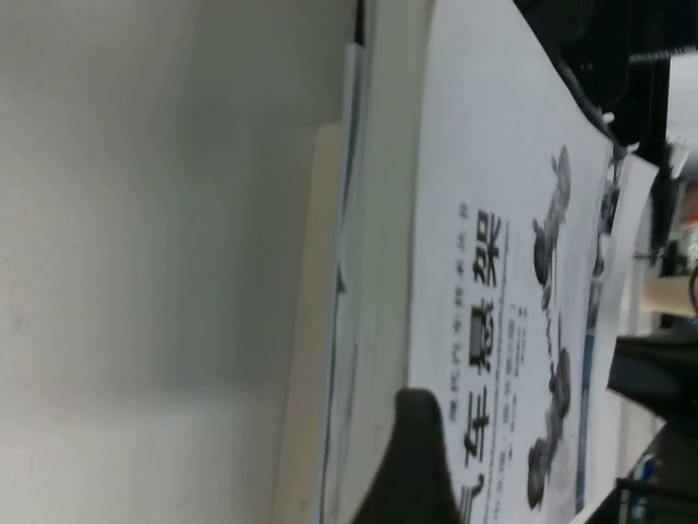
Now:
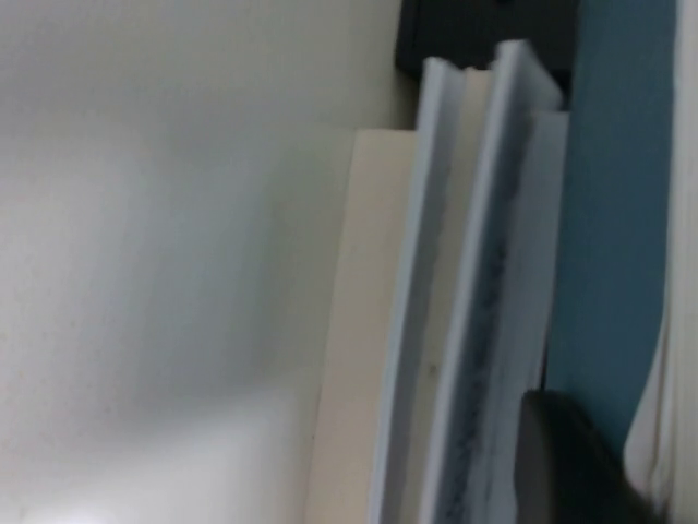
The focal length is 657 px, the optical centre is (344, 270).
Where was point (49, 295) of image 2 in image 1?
[49, 170]
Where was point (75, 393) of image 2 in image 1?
[66, 252]
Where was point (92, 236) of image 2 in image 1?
[84, 138]
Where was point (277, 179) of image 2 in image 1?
[244, 144]
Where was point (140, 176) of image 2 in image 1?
[124, 105]
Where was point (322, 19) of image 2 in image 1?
[283, 31]
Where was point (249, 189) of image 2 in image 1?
[217, 143]
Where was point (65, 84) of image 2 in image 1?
[69, 26]
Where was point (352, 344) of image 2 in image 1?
[316, 296]
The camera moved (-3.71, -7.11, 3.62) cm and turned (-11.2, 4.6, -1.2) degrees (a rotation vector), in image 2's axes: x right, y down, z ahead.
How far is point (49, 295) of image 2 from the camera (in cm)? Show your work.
Same point in image 1: (49, 170)
Lens distortion: small
With the camera's turn undone = (49, 170) rotated by (11.2, -4.6, 1.2) degrees = (-31, 18)
Parallax in y = 18 − 295 = -277 px
Pixels from centre = 18 − 270 = -252 px
Depth = (focal length × move down − pixels from centre × move ahead) ÷ parallax = (657 × (-7.11) − (-252) × 3.62) ÷ (-277) = (-4671.27 − (-912.24)) ÷ (-277) = -3759.03 ÷ (-277) = 13.6 cm
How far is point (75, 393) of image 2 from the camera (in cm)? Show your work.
Same point in image 1: (66, 252)
Lens distortion: small
With the camera's turn undone = (66, 252) rotated by (11.2, -4.6, 1.2) degrees = (-5, 111)
Parallax in y = 111 − 393 = -282 px
Pixels from centre = 111 − 270 = -159 px
Depth = (focal length × move down − pixels from centre × move ahead) ÷ parallax = (657 × (-7.11) − (-159) × 3.62) ÷ (-282) = (-4671.27 − (-575.58)) ÷ (-282) = -4095.69 ÷ (-282) = 14.5 cm
